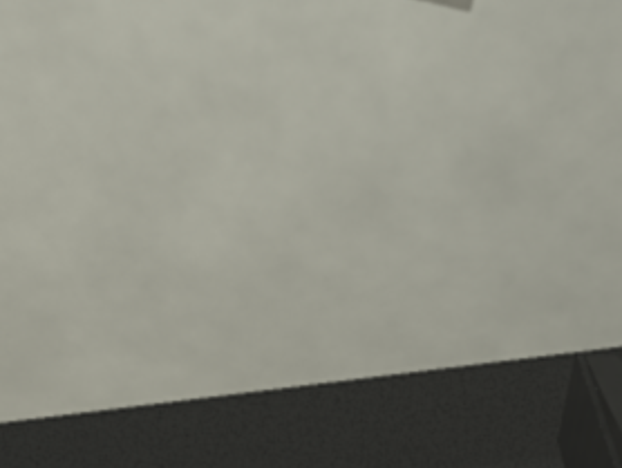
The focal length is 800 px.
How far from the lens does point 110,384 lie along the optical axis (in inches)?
23.05

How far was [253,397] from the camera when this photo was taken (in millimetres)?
1595

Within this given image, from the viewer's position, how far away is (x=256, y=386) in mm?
580

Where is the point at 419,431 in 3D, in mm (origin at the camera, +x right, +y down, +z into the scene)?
(218, 392, 1628)

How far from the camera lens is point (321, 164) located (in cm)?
47.3

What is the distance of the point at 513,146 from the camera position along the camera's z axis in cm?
45.9

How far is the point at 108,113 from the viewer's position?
18.16 inches

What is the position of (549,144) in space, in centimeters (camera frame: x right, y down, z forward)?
(13.9, -5.2, 45.7)

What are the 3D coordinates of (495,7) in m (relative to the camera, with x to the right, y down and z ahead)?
(0.098, -0.120, 0.412)

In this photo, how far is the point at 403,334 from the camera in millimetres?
546

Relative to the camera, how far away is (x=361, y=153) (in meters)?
0.467

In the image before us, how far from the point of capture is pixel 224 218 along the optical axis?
49.9 centimetres
